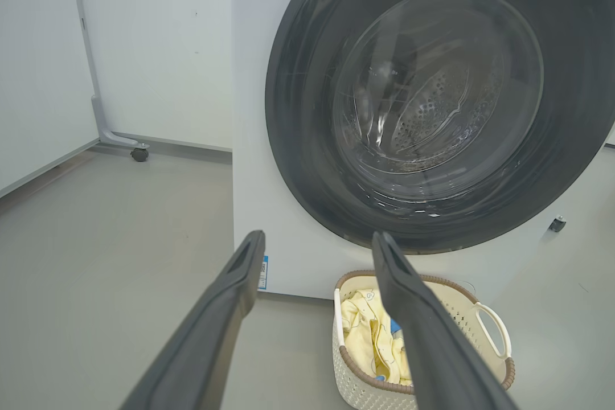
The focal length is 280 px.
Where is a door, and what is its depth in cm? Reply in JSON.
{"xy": [295, 143], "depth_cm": 41.2}
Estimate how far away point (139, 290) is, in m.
0.62
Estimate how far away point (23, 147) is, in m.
0.78
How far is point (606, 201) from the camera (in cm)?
146.9
